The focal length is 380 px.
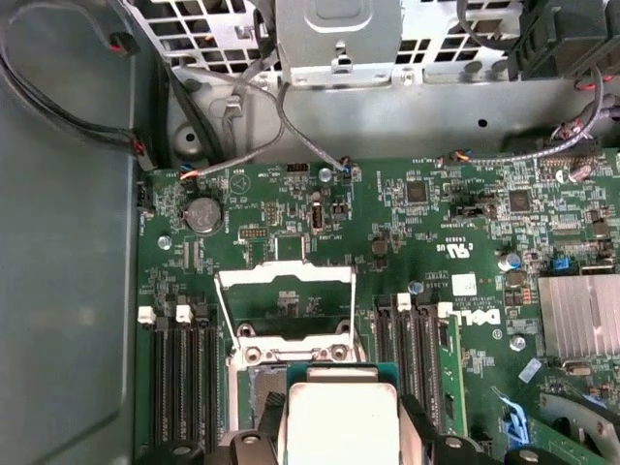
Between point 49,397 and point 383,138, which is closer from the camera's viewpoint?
point 49,397

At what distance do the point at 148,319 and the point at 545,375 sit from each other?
213mm

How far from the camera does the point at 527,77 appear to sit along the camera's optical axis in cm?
17.8

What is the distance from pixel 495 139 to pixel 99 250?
0.235m

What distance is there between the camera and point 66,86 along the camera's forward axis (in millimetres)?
168

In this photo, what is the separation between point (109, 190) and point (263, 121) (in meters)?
0.101

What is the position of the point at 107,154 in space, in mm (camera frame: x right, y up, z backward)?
(-106, 43, -199)

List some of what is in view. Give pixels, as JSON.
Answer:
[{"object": "cover", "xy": [285, 275]}]

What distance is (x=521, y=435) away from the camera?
18.7 cm

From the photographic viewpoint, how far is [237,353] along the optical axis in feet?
0.675

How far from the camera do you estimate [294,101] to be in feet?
0.805

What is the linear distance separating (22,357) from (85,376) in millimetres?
41

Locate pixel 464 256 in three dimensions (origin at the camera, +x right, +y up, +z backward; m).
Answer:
(0.086, -0.011, -0.214)

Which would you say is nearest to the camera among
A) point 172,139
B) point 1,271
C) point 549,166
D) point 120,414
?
point 1,271

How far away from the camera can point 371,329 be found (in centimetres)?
21.0

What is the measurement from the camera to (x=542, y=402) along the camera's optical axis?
0.590 ft

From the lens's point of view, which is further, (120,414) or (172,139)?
(172,139)

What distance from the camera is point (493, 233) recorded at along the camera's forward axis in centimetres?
21.5
